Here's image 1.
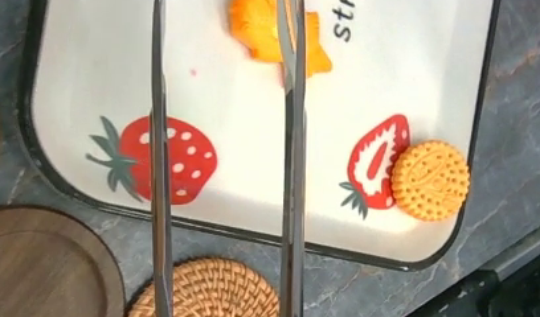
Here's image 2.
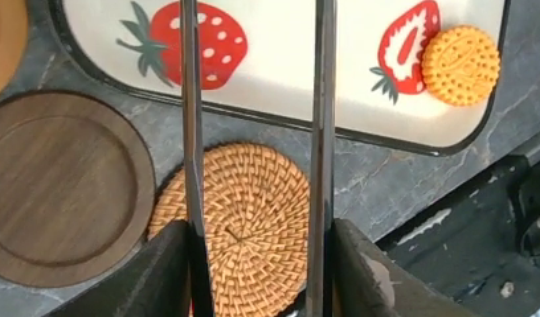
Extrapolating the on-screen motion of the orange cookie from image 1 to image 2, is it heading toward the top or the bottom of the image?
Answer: the top
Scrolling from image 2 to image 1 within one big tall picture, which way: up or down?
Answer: up
